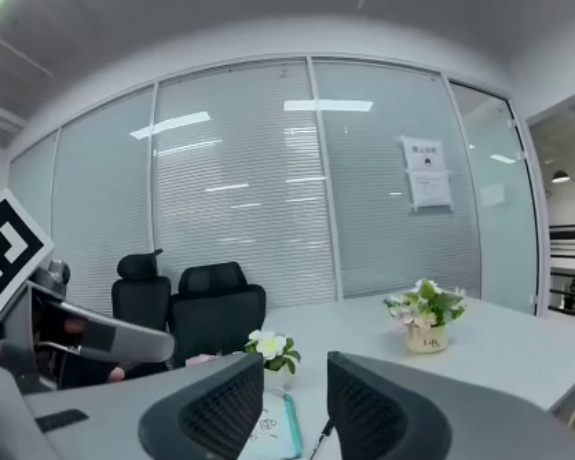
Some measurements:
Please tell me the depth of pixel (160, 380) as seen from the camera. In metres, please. 0.062
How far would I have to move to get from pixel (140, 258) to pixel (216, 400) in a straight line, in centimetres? 124.3
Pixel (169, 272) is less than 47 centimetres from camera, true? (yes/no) no
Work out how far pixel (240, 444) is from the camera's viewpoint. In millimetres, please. 69
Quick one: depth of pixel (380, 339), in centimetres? 58.8
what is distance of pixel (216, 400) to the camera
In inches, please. 2.5
